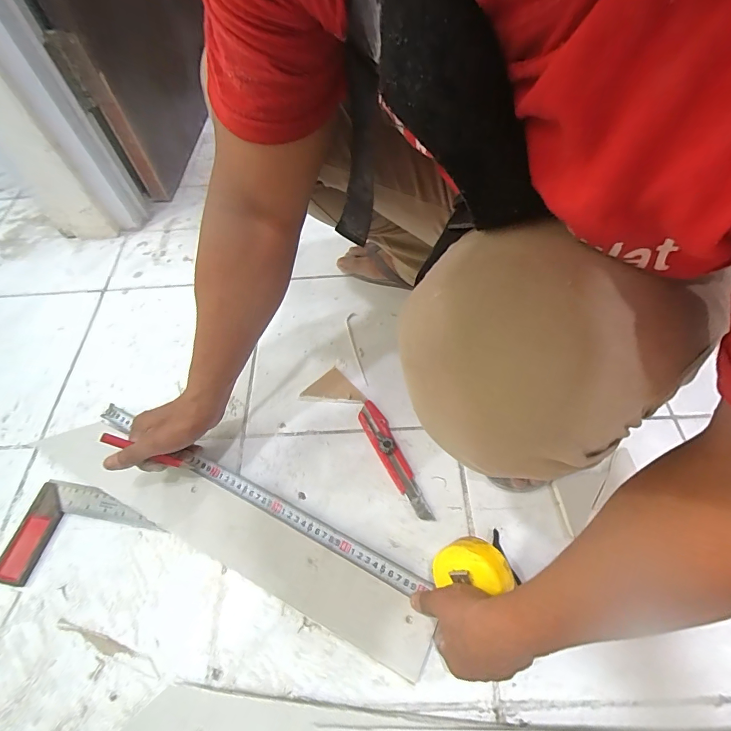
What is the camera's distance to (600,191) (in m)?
0.169

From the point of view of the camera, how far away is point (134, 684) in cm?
41.0

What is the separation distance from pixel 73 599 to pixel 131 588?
0.064 metres

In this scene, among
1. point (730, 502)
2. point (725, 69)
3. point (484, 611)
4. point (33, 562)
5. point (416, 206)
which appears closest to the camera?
point (725, 69)

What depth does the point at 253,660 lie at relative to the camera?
41.5 cm

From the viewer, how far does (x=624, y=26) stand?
0.133 metres

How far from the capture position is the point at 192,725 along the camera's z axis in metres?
0.372

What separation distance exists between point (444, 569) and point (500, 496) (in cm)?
13.5

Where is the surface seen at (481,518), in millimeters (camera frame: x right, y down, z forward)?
(143, 188, 481)

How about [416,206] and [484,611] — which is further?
[416,206]

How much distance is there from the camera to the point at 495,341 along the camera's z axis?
0.597 ft

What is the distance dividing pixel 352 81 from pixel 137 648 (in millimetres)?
591

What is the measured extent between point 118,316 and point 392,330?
471 mm

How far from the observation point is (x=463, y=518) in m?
0.482

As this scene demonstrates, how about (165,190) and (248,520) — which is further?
(165,190)

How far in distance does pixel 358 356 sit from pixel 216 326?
0.792ft

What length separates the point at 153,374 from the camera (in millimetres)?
618

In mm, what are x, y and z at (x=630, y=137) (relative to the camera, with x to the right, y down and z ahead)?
(101, -87, 150)

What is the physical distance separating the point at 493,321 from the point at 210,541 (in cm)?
44.0

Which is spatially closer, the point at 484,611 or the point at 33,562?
the point at 484,611

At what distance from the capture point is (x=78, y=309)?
675 millimetres

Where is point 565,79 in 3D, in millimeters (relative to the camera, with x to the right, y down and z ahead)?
(80, -114, 157)

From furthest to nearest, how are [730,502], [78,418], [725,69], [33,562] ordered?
[78,418]
[33,562]
[730,502]
[725,69]
